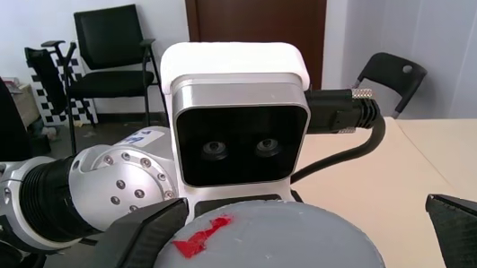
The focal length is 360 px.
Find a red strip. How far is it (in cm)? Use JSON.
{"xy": [190, 247], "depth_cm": 7.6}
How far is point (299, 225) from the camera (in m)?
0.081
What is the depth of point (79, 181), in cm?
20.9
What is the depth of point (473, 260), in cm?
7.9
